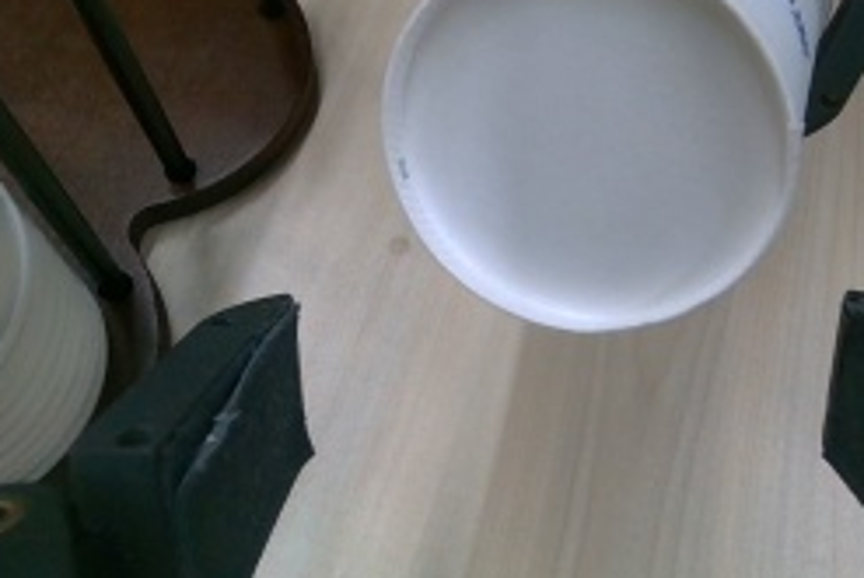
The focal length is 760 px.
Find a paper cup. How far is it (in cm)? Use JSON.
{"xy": [599, 75], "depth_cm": 9.3}
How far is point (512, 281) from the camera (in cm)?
11.1
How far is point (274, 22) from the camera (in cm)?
23.7
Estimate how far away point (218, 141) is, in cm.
21.7
